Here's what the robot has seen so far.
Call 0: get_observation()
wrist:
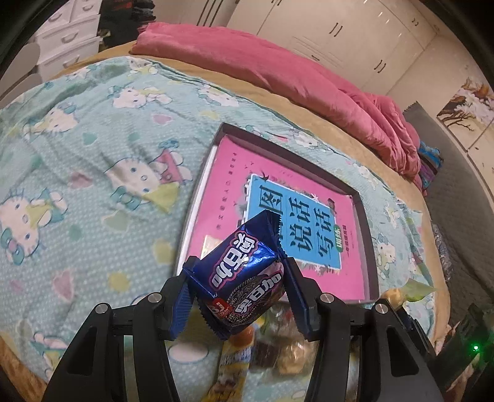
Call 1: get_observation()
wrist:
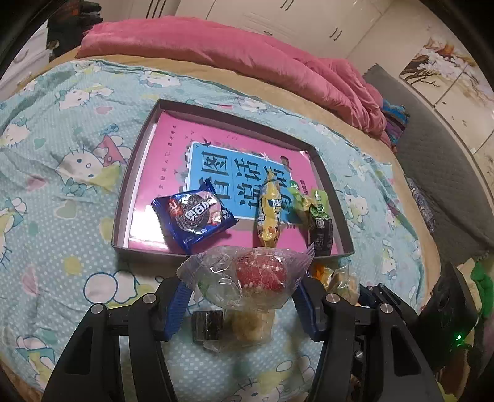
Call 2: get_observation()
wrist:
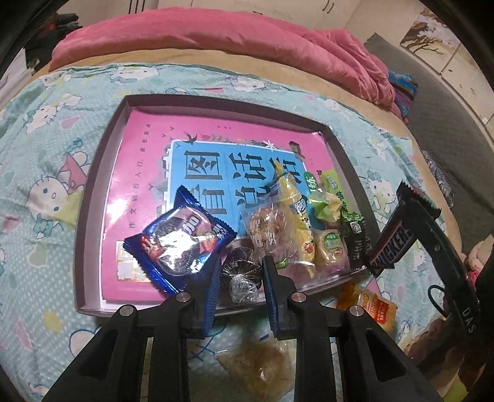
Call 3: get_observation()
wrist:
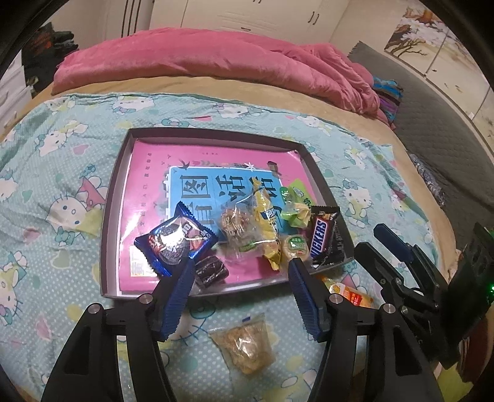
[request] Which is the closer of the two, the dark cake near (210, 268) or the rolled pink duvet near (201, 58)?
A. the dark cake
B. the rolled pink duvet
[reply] A.
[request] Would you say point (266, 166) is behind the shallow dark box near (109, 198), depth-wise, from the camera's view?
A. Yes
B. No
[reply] A.
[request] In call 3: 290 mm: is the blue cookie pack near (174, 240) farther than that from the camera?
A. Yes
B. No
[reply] B.
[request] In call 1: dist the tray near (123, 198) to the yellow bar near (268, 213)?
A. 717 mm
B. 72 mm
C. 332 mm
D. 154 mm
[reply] D.
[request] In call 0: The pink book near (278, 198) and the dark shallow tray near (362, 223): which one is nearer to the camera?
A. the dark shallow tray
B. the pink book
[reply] B.
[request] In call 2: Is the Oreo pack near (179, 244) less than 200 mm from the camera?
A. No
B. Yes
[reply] B.
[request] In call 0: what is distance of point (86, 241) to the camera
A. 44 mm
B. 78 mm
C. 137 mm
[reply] C.
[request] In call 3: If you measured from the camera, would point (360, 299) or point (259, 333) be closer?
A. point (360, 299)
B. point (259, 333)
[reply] B.
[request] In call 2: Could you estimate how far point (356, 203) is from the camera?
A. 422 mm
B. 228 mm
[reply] B.
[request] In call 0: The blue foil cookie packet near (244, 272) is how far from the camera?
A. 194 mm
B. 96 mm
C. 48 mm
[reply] B.
